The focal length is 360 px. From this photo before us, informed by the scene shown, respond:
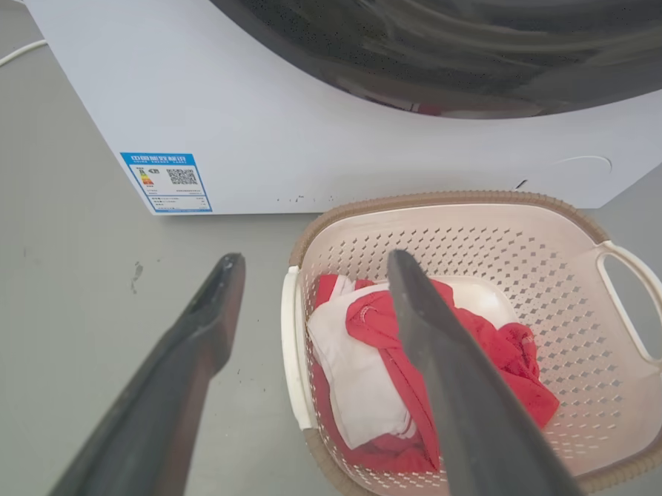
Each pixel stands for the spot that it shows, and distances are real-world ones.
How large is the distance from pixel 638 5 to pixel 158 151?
390 mm

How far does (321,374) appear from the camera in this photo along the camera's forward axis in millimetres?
353

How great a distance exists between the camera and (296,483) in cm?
35.8

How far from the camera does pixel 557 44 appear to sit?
234 millimetres

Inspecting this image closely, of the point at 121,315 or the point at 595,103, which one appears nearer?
the point at 595,103

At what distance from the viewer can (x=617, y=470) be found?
246mm

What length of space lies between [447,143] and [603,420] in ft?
0.955

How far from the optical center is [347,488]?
0.230 m

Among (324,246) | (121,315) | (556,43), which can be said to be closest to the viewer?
(556,43)

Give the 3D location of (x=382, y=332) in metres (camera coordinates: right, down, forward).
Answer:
(0.046, 0.076, 0.330)

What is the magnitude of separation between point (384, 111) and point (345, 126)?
38mm

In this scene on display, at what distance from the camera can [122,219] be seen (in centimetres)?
48.4

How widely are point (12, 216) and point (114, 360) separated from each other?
26.9 cm

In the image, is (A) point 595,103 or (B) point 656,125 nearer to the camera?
(A) point 595,103

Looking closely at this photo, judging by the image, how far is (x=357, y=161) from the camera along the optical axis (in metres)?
0.380

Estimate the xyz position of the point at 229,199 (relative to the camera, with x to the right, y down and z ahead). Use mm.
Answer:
(-122, -59, 433)

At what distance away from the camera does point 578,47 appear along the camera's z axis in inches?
9.23

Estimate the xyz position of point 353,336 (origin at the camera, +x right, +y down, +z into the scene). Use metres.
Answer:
(0.020, 0.082, 0.341)

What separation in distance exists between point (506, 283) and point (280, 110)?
1.098 feet

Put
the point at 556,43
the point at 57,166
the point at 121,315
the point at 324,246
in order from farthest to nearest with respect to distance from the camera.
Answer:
the point at 57,166
the point at 121,315
the point at 324,246
the point at 556,43

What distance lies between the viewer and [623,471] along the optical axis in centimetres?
24.5

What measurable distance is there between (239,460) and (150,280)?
0.763 ft
